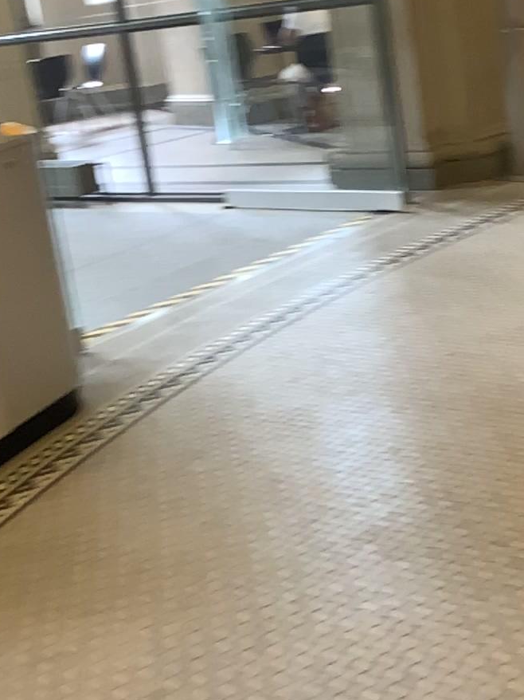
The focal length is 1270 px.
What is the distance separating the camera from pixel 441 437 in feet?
12.2

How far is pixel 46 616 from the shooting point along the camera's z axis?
3.03 meters

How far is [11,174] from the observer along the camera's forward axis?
4.03 meters

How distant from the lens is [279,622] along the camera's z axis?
9.31ft

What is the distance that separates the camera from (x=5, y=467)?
397 centimetres

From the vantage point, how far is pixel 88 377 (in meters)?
4.71

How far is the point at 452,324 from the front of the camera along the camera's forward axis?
4681 mm

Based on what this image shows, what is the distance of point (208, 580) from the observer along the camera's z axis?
3.08 metres

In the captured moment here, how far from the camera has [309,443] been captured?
382 cm
